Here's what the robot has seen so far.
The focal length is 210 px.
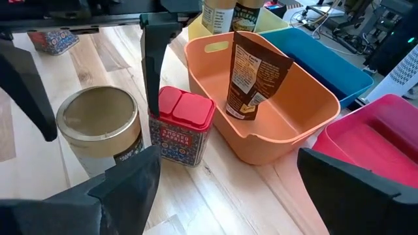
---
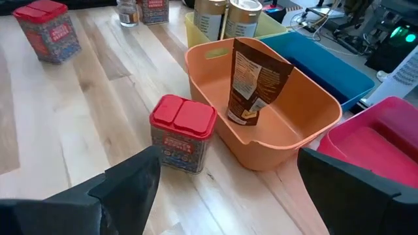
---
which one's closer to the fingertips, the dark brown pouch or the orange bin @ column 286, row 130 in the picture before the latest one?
the dark brown pouch
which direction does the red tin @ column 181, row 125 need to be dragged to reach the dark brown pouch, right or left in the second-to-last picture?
right
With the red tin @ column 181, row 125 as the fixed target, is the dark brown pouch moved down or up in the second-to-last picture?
down
